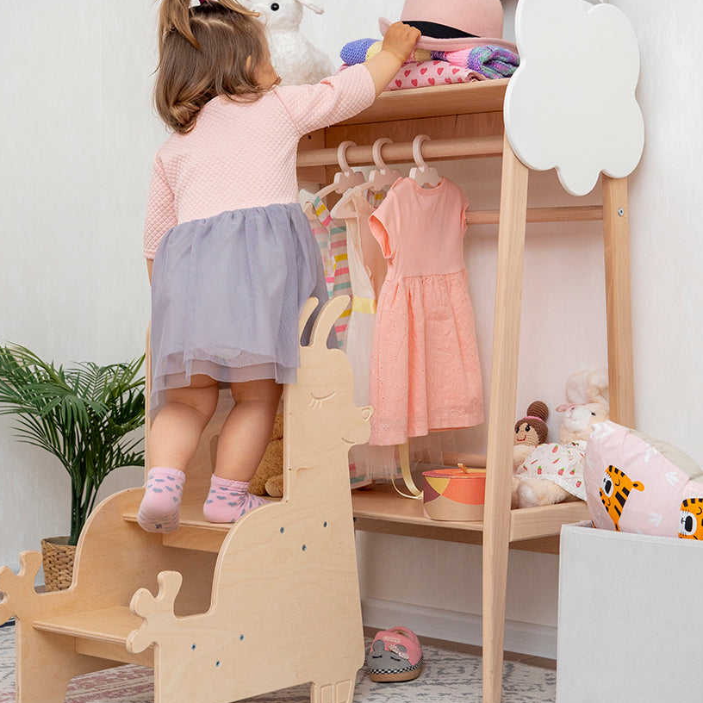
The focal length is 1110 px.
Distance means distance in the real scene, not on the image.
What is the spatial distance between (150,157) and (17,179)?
0.37 m

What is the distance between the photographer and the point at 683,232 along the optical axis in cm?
216

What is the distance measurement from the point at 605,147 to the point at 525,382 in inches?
22.1

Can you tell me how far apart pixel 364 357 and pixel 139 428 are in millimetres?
1126

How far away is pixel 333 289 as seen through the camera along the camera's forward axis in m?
2.39

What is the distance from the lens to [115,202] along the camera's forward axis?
128 inches

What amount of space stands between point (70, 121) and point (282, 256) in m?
1.57

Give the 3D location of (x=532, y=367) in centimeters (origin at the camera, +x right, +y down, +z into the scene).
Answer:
(39, 3, 240)

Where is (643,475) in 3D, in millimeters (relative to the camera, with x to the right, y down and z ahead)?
(454, 192, 1724)

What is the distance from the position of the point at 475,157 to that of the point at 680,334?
1.97ft

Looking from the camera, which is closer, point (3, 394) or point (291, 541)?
point (291, 541)

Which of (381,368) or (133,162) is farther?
(133,162)

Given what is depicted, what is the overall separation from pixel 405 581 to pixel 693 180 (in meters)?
1.12

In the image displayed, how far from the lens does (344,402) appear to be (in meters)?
1.98

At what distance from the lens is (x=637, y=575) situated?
1711mm

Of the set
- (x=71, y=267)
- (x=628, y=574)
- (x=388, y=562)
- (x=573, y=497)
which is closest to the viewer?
(x=628, y=574)

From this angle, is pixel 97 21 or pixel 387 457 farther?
pixel 97 21

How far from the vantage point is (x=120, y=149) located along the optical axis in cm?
324

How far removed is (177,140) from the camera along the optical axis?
6.63ft

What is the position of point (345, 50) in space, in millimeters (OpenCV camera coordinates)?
(-13, -599, 2204)

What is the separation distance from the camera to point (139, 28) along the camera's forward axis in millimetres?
3196

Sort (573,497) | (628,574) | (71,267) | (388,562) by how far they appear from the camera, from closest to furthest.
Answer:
(628,574) < (573,497) < (388,562) < (71,267)

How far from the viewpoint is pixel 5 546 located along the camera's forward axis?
3.01m
